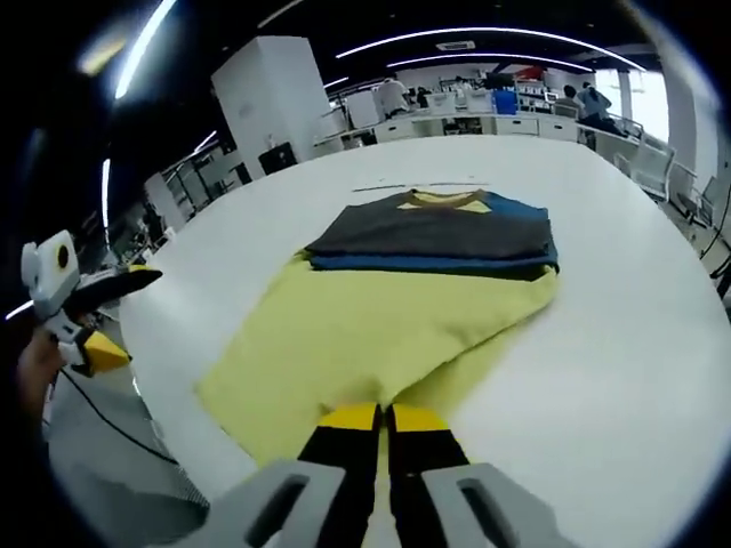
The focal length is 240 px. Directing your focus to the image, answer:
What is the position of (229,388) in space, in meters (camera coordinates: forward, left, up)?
(0.197, 0.153, -0.099)

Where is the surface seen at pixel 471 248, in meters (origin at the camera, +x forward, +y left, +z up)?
(0.246, -0.101, 0.048)

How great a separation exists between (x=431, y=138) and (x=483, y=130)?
3.93 m

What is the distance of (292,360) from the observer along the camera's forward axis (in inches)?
8.16

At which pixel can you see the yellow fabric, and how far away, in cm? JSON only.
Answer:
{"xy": [366, 325], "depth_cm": 21.6}

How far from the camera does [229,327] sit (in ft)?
0.88

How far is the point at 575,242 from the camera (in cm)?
21.9

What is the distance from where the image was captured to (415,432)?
82 millimetres

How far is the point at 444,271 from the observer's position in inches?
9.45

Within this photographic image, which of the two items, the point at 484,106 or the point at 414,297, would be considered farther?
the point at 484,106

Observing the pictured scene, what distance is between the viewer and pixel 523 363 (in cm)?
14.9

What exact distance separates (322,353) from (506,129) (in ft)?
7.57

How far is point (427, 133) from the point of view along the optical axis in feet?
7.33

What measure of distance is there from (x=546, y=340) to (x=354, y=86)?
21.572ft

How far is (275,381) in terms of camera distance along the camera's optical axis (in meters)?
0.19

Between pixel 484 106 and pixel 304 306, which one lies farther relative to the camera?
pixel 484 106

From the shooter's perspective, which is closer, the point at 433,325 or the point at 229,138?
the point at 433,325

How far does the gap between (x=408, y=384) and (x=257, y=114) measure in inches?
129.93
